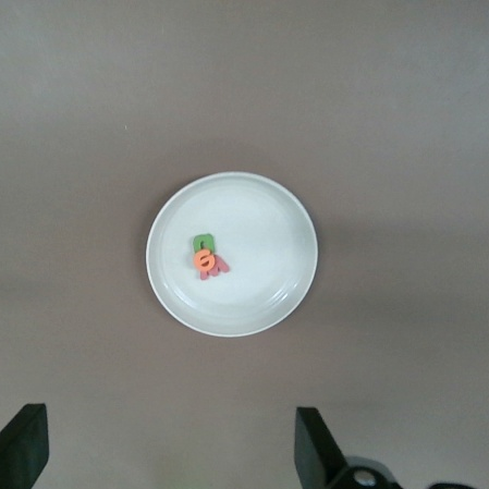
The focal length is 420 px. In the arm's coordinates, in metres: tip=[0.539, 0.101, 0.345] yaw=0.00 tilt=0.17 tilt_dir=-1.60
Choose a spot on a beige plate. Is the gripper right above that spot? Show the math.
Beige plate: at (271, 218)
Where the gripper would land: (192, 229)
Offset right in the picture ≈ 0.093 m
Offset up in the picture ≈ 0.013 m
Picture right, in the arm's axes = (cos(yaw), sin(yaw)) = (cos(0.00), sin(0.00)) = (1.000, 0.000)
Picture up, in the arm's axes = (-sin(yaw), cos(yaw)) = (0.000, 1.000)
Move = offset right · picture right + offset up · picture up = 0.093 · (1.000, 0.000) + 0.013 · (0.000, 1.000) = (0.093, 0.013) m
New position = tip + move = (0.539, 0.101) + (0.093, 0.013) = (0.632, 0.114) m
Length of the move = √(0.093² + 0.013²) = 0.094 m
Lined up (within 0.02 m)? 0.094 ≥ 0.02, so no
